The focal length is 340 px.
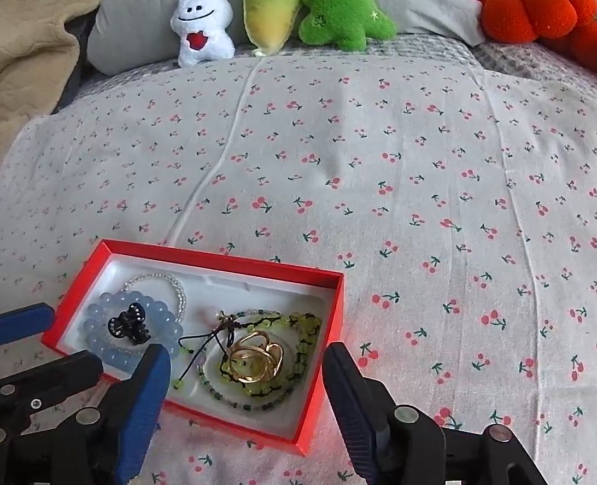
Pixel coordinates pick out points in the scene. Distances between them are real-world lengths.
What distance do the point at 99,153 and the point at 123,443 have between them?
454 millimetres

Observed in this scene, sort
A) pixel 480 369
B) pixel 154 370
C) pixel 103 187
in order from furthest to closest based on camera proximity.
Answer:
pixel 103 187
pixel 480 369
pixel 154 370

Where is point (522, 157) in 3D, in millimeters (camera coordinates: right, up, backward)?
(233, 89, -284)

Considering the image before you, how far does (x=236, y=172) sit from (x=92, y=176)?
208 millimetres

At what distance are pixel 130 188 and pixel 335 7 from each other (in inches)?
16.69

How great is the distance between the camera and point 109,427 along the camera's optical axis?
0.06 m

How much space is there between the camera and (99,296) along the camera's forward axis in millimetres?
205

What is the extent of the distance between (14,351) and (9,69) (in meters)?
0.85

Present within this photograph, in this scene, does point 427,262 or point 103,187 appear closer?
point 427,262

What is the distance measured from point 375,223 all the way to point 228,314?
0.13 m

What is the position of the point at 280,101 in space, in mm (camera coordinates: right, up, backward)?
(-16, 163, -366)

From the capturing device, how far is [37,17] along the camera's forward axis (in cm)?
52.2

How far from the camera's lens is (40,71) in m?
0.59

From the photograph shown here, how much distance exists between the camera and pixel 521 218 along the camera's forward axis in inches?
9.80

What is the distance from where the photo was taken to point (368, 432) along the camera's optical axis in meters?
0.07

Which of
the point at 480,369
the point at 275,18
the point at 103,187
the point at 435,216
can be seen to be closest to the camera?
the point at 480,369

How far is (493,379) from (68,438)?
0.21m

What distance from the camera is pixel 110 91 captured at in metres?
0.46

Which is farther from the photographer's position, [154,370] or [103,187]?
[103,187]

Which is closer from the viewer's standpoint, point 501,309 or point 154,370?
point 154,370

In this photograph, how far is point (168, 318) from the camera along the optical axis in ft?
0.60

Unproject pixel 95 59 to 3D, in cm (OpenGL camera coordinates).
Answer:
(-48.7, 47.9, -64.5)

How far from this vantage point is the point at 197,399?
0.16 metres
